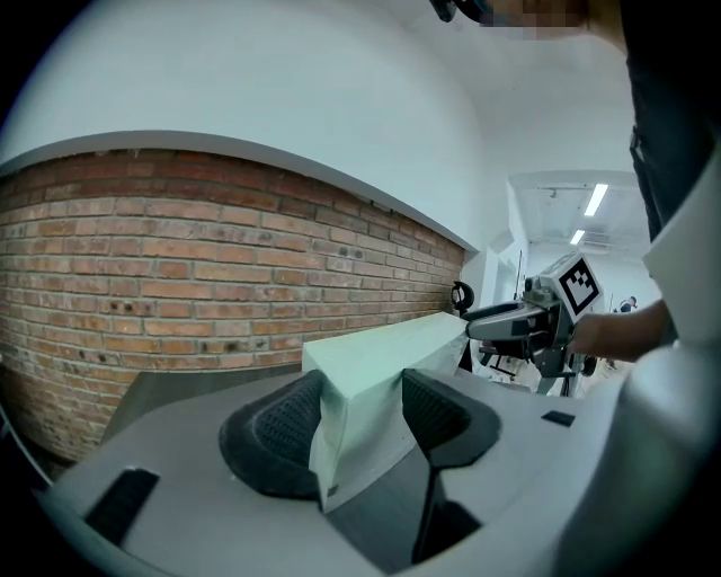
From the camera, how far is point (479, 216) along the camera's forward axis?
3.653 feet

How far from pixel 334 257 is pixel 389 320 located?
0.451m

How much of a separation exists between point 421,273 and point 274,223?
820 millimetres

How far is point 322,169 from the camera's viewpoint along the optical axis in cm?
45.2

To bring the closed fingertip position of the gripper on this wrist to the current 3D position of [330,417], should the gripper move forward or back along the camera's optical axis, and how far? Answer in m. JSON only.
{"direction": "back", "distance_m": 0.023}

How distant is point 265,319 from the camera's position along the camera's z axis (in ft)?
1.719

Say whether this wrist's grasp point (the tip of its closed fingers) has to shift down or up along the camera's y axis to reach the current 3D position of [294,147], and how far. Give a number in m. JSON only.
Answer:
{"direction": "up", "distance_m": 0.433}

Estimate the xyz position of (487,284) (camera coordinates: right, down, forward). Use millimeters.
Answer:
(1064, -16, 1249)

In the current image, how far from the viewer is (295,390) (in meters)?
0.071

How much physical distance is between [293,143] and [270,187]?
0.542 feet

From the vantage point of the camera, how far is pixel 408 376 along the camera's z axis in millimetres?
91

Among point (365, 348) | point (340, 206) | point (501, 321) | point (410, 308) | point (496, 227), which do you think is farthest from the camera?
point (496, 227)

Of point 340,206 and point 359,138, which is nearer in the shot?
point 359,138

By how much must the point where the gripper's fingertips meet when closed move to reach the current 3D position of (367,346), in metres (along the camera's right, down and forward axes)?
(-0.004, -0.012, 0.004)

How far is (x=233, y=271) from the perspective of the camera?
44.9cm

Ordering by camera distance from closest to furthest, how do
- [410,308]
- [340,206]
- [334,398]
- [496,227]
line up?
[334,398], [340,206], [410,308], [496,227]

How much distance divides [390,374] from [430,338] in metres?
0.059

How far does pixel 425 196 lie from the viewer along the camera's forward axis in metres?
0.701

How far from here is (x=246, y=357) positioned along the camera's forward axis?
1.621 feet

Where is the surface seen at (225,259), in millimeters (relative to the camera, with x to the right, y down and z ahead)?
(-408, -80, 430)

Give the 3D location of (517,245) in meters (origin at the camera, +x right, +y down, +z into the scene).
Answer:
(2.388, -0.633, 2.023)

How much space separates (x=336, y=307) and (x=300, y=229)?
328 mm

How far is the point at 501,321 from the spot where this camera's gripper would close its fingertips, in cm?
17.2

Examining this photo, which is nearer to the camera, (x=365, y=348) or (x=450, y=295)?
(x=365, y=348)

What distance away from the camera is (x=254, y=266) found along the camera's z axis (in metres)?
0.483

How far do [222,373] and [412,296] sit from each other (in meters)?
0.955

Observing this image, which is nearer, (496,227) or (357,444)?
(357,444)
